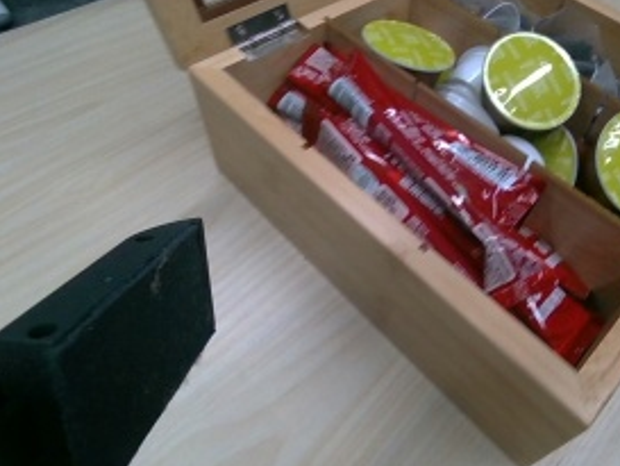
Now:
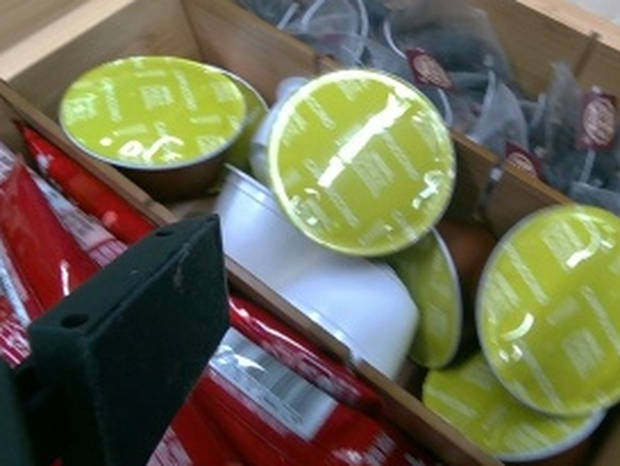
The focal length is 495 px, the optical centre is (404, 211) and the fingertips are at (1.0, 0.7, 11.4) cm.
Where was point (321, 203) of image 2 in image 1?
[509, 96]
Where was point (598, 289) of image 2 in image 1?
out of view
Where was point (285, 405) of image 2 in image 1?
[494, 174]
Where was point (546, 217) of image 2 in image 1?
out of view
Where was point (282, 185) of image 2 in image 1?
[489, 83]
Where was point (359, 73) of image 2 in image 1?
[534, 35]
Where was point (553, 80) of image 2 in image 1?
out of view
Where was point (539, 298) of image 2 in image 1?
out of view
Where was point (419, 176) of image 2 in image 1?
[561, 93]
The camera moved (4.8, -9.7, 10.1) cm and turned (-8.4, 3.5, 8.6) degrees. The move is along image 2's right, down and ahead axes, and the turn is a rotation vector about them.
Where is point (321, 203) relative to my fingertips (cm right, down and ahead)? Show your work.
In image 1: (509, 96)
Lens distortion: small
With the camera's turn undone = (509, 96) rotated by (8.4, -3.5, -8.6) degrees = (458, 5)
Shift in y = 5 - 203 = -198 px
Pixels from centre = 5 - 211 = -206 px
Depth = (focal length × move down - pixels from centre × move ahead) / shift = (495 × (-9.7) - (-206) × 10.1) / (-198) = (-4801.5 - (-2080.6)) / (-198) = -2720.9 / (-198) = 13.7 cm
Right of the camera = (x - centre x) × depth / focal length = (321 - 404) × 13.7 / 495 = -2.3 cm
Down from the camera = (y - centre y) × depth / focal length = (203 - 211) × 13.7 / 495 = -0.2 cm
Offset = (right, down, depth) - fingertips = (-2.3, -0.2, 13.7) - (1.0, 0.7, 11.4) = (-3.3, -0.9, 2.3) cm
Between the fingers? no
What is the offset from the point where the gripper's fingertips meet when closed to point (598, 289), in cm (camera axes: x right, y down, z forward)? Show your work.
In image 1: out of view, so can't triangulate
Estimated depth ≈ 12.7 cm
Right of the camera = (x - centre x) × depth / focal length = (598 - 404) × 12.7 / 495 = 5.0 cm
Down from the camera = (y - centre y) × depth / focal length = (289 - 211) × 12.7 / 495 = 2.0 cm
Offset = (right, down, depth) - fingertips = (5.0, 2.0, 12.7) - (1.0, 0.7, 11.4) = (4.0, 1.3, 1.3) cm
Between the fingers? maybe
